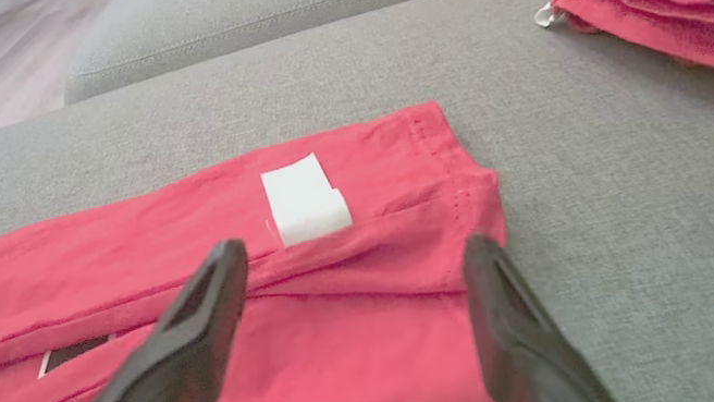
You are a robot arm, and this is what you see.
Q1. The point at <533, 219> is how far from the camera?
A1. Approx. 20.2 centimetres.

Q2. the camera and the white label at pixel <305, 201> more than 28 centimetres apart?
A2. No.

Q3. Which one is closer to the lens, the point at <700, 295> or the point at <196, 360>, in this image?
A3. The point at <196, 360>.

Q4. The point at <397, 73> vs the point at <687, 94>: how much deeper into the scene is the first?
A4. Approx. 7.1 centimetres.

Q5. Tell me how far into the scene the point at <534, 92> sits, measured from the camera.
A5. Approx. 26.4 centimetres.

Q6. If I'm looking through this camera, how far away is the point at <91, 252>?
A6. Approx. 22.1 centimetres.

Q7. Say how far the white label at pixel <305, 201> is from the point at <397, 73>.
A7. Approx. 14.0 centimetres.

